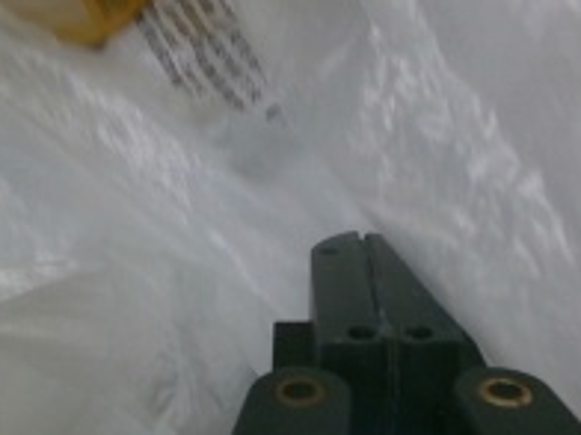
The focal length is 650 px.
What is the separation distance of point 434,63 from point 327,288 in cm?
8.0

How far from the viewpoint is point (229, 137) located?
0.152 m

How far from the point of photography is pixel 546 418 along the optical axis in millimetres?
64

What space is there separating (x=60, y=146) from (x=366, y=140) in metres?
0.072

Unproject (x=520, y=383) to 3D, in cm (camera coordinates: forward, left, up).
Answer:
(7.1, -2.6, -1.9)

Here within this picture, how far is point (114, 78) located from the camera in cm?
16.2

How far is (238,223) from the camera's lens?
14.2 cm

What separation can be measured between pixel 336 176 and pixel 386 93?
0.024 m

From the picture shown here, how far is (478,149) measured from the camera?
138mm

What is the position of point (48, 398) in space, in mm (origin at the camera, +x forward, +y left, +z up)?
(123, 46, -35)

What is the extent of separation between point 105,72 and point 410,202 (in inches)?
3.28

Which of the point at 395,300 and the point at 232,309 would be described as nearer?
the point at 395,300

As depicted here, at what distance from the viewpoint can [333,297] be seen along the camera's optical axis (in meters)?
0.089

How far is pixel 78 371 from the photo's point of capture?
126mm

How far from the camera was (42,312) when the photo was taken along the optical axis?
0.423 ft

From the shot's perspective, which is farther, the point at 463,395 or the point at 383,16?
the point at 383,16

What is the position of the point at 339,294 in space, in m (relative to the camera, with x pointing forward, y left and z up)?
(0.089, -0.007, -0.011)

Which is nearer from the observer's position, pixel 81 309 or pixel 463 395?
pixel 463 395

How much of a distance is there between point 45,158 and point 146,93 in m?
0.028

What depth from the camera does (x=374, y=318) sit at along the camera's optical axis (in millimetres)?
84

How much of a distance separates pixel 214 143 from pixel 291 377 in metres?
0.090
